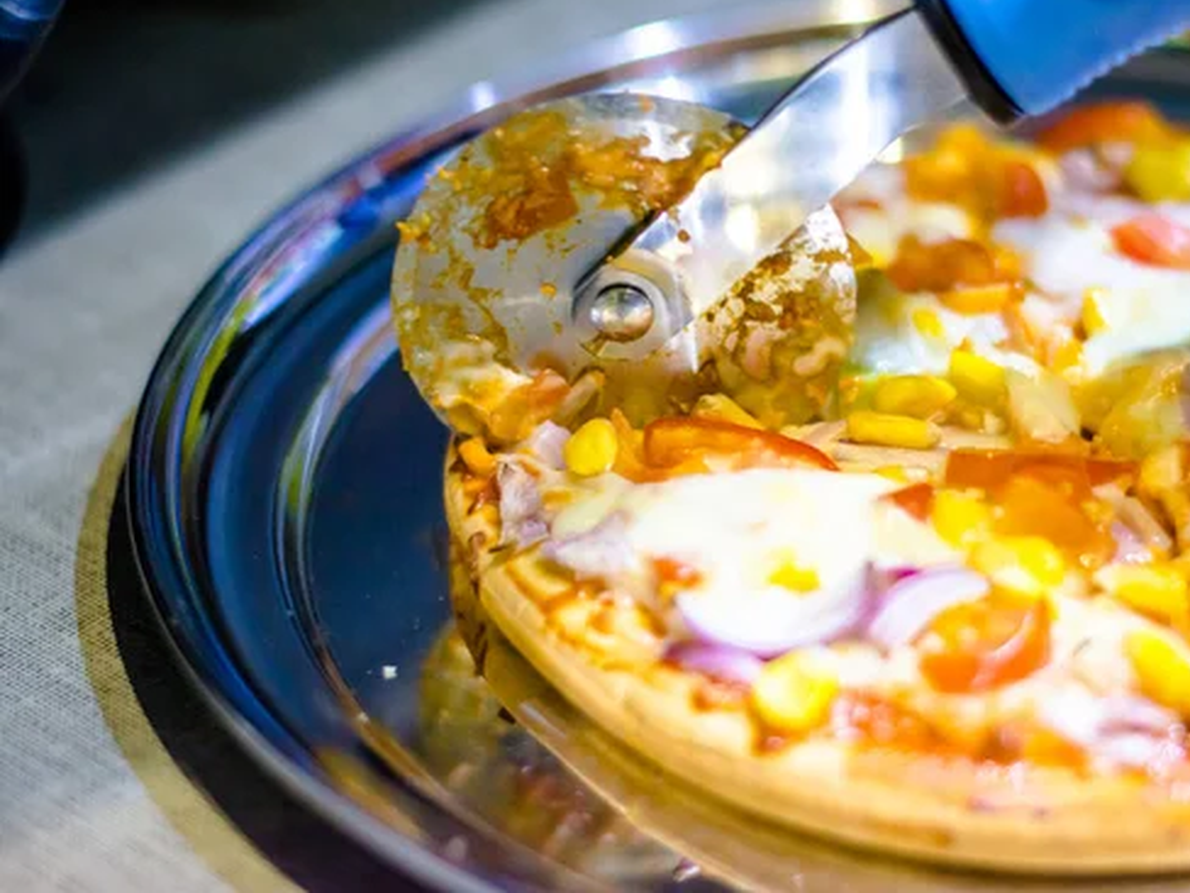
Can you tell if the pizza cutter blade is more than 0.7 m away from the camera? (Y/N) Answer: N.
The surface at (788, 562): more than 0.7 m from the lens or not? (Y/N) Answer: N.
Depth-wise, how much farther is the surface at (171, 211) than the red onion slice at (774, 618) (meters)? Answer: 0.131
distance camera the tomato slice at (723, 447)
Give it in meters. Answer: 0.326
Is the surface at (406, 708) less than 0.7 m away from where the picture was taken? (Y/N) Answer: Y.
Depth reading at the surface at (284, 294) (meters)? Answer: 0.379
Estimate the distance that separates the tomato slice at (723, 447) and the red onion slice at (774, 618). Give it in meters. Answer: 0.033
